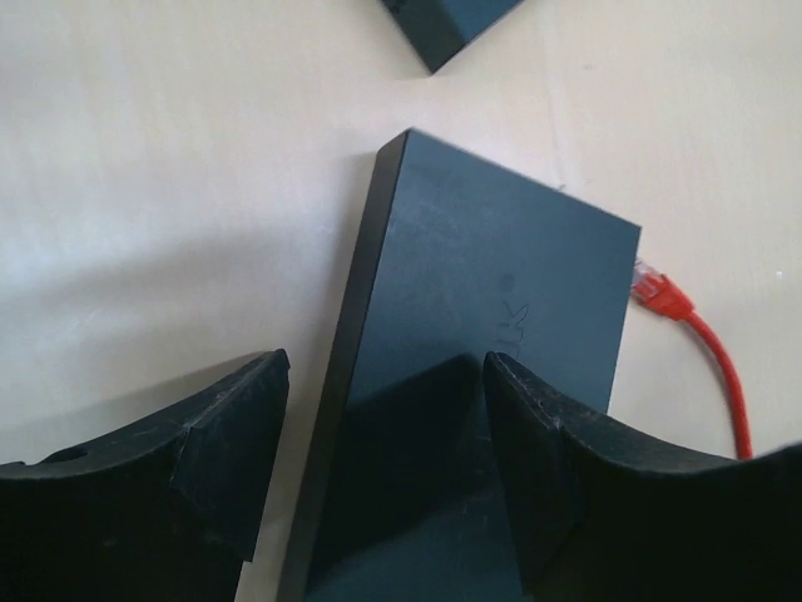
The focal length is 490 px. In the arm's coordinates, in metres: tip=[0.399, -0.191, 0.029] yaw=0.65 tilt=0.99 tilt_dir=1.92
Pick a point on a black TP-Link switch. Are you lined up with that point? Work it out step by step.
Black TP-Link switch: at (439, 25)
Spot straight below the gripper: (385, 361)
Offset right in the image ≈ 0.016 m
Offset up in the image ≈ 0.106 m
Image right, in the arm's axes = (cos(yaw), sin(yaw)) = (cos(0.65), sin(0.65)) = (0.796, 0.605)
Image up, in the arm's axes = (-sin(yaw), cos(yaw)) = (-0.605, 0.796)
Move = offset right · image right + offset up · image up = 0.016 · (0.796, 0.605) + 0.106 · (-0.605, 0.796) = (-0.051, 0.094) m
Goal = tip + move = (0.399, -0.191) + (-0.051, 0.094) = (0.348, -0.097) m
Distance to move = √((-0.051)² + 0.094²) = 0.107 m
Lined up (within 0.02 m)? 0.107 ≥ 0.02, so no
